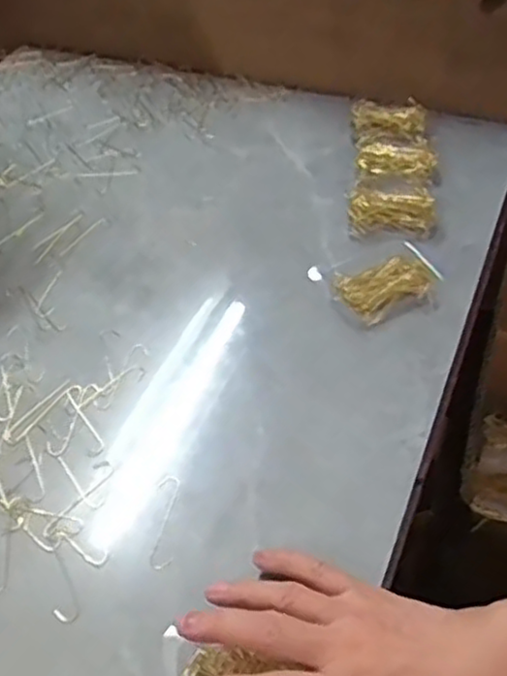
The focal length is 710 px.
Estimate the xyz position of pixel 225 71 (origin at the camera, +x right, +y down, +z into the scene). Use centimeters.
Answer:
(-3.3, -31.4, 85.1)

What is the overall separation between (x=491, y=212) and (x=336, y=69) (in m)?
0.264

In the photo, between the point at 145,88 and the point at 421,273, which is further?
the point at 145,88

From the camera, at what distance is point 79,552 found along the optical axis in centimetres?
43.9

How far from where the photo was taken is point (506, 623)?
35.6 centimetres

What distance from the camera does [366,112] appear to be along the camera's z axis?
0.724m

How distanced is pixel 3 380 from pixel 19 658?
212 mm

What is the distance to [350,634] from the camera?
0.356m

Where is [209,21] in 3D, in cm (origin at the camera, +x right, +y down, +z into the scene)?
(-4.9, -35.2, 80.8)

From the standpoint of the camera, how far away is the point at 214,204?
25.99 inches

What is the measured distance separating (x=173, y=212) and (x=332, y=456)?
0.298 m

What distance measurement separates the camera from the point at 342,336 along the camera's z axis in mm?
545

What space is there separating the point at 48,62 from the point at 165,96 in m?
0.176

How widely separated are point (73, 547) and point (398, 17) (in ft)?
1.839

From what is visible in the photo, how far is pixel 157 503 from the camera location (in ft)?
1.503

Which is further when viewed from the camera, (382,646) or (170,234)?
(170,234)

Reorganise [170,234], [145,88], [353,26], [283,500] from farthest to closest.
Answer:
[145,88] > [353,26] > [170,234] > [283,500]

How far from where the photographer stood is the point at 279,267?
1.957 ft

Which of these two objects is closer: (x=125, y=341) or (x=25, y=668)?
(x=25, y=668)

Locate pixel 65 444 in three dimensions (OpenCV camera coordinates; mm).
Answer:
(-131, 75, 495)

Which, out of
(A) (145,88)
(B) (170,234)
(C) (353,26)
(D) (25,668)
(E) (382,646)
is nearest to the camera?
(E) (382,646)

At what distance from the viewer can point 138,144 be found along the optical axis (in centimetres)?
75.2

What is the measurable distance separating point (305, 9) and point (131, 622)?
62.7cm
